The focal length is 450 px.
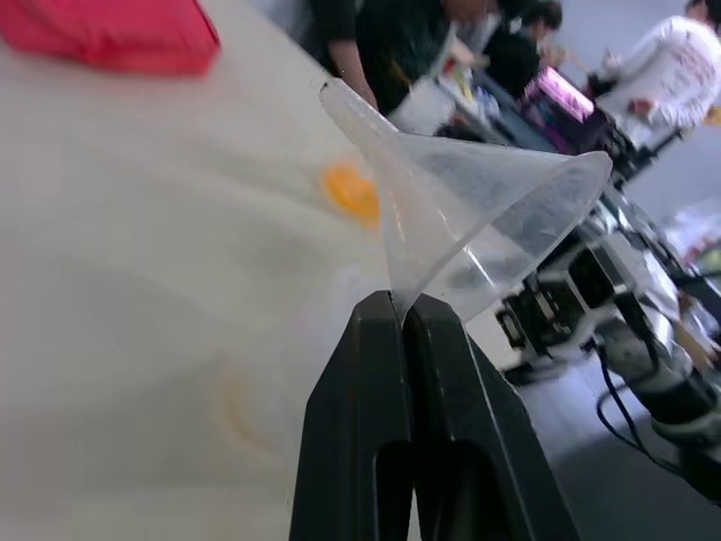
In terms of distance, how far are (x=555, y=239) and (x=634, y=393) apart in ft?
1.10

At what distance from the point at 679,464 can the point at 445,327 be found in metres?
0.48

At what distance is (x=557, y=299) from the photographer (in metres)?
0.33

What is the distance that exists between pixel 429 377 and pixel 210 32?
1.713 ft

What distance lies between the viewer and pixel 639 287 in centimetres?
30.1

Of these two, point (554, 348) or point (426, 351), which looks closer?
point (426, 351)

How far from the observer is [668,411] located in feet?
1.23

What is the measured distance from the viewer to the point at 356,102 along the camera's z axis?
0.13 metres

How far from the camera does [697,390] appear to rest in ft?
1.16

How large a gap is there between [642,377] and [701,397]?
0.06 metres

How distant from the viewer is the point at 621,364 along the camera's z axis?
351 mm

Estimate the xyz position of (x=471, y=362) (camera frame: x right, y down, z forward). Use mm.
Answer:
(17, 14, 67)

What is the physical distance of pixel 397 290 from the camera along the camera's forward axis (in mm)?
89

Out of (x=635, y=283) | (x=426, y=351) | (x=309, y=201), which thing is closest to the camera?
(x=426, y=351)

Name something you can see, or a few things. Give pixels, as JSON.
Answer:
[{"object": "funnel", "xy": [473, 209]}]

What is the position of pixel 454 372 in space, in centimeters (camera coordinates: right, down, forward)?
(1.4, 1.5, 6.5)

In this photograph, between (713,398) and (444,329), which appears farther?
(713,398)

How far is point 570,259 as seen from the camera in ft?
1.05
